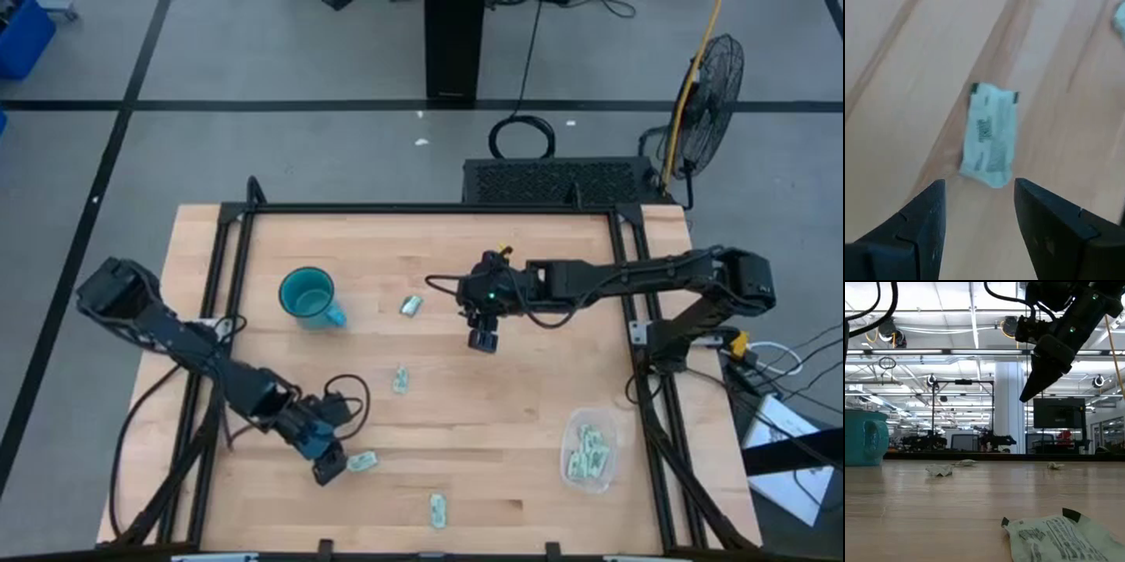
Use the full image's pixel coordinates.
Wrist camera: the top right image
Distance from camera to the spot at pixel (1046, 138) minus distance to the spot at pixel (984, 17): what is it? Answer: The spot at pixel (1046, 138) sits 3.1 centimetres further back.
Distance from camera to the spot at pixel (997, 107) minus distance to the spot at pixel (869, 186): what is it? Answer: The spot at pixel (997, 107) sits 3.5 centimetres further back.
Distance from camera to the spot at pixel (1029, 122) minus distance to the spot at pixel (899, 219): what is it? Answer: The spot at pixel (1029, 122) sits 9.1 centimetres further back.
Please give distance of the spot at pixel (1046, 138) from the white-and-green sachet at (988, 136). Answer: 4.8 centimetres or so.
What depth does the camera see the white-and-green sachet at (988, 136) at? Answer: Estimated at 13.9 centimetres.
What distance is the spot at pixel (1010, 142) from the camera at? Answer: Maybe 14.8 centimetres.
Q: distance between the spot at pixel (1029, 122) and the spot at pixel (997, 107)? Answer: That's roughly 2.7 centimetres.
